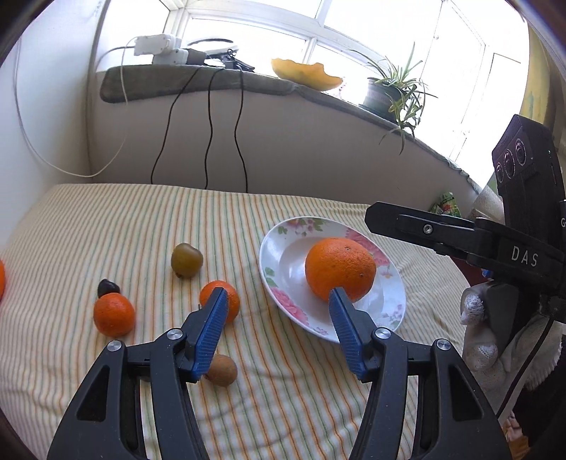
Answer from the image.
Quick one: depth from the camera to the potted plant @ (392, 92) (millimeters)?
414 millimeters

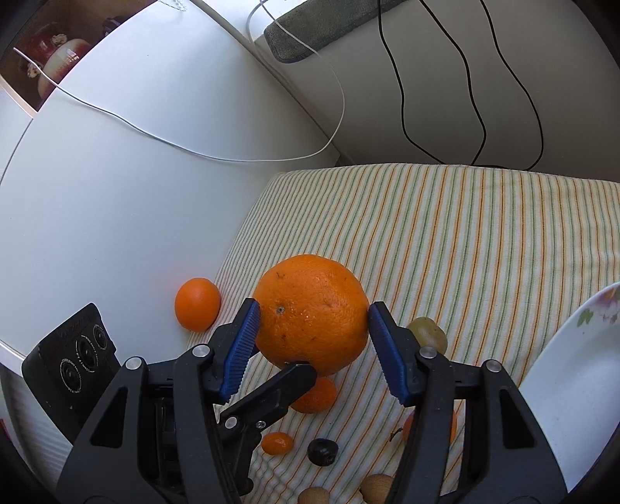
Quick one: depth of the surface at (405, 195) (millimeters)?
204 millimeters

